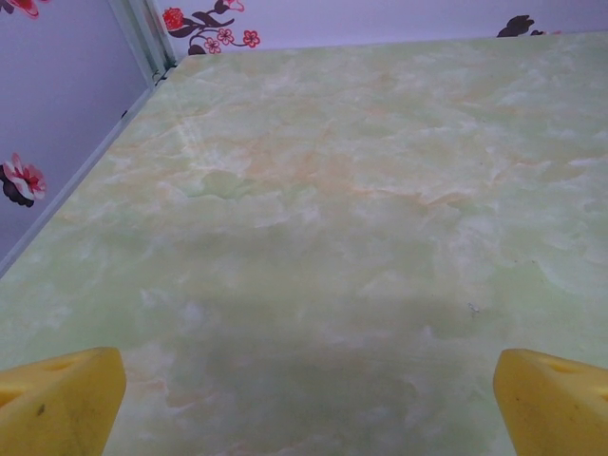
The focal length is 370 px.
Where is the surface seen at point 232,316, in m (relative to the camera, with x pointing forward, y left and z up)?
(0.186, 0.036, -0.044)

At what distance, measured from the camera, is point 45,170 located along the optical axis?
1.085ft

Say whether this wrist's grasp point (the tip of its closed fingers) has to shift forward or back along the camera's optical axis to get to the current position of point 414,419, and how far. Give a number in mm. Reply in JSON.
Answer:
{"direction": "forward", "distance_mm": 49}

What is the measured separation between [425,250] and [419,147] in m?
0.09

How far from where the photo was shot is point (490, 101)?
28.1cm

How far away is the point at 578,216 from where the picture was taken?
19.9 centimetres

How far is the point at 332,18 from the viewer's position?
1.311 feet

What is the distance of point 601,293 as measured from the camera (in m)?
0.17

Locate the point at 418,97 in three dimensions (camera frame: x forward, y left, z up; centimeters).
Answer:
(29.7, -9.1, 10.4)

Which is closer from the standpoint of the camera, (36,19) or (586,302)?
(586,302)

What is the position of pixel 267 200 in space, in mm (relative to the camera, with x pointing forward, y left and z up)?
(239, 23, 17)

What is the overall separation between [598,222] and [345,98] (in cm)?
19.8

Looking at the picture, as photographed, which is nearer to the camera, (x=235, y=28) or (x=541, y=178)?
(x=541, y=178)

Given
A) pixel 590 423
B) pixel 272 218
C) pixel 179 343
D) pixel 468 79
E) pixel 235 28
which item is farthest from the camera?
pixel 235 28

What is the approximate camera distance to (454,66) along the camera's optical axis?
1.056ft

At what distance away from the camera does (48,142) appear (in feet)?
1.09

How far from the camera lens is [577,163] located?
0.739ft

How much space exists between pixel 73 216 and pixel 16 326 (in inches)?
3.24

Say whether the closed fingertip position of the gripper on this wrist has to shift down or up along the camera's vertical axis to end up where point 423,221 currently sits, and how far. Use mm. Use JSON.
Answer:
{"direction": "up", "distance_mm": 33}

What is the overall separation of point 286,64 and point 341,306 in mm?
275

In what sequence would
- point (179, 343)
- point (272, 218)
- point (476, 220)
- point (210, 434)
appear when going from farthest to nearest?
point (272, 218)
point (476, 220)
point (179, 343)
point (210, 434)

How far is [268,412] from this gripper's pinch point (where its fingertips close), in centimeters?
7.6

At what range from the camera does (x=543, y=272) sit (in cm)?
18.0

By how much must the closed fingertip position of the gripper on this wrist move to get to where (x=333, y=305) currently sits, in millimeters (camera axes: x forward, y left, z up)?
(88, -14, -8)

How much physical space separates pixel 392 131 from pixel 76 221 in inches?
9.00

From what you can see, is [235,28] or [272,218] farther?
[235,28]

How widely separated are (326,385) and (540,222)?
5.63 inches
